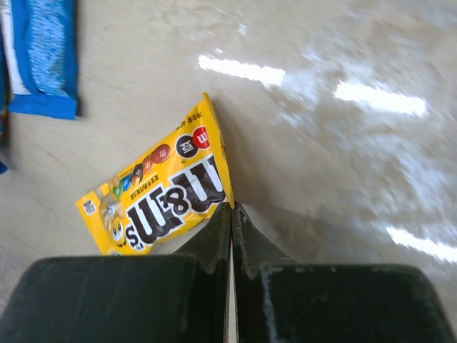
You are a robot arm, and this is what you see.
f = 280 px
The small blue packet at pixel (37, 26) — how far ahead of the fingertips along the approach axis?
0.101 m

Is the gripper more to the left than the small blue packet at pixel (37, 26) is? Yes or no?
no

